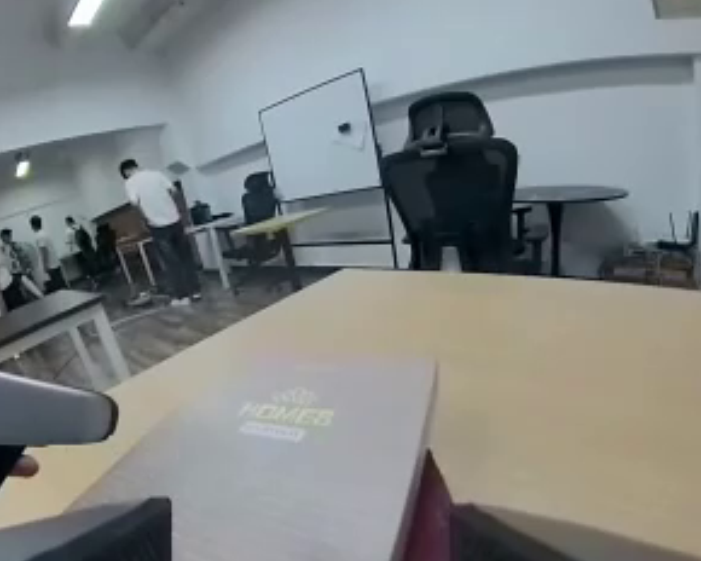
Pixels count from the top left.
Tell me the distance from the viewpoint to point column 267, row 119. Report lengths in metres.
roughly 3.262 m
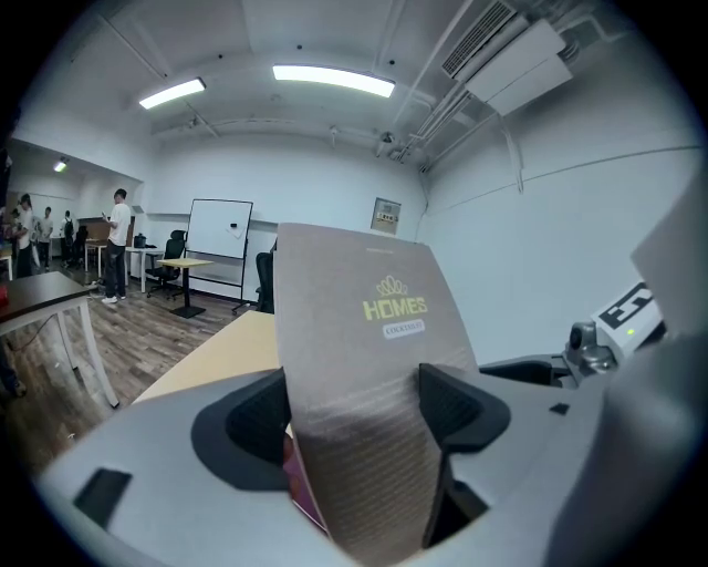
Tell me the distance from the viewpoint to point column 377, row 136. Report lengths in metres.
roughly 1.999 m
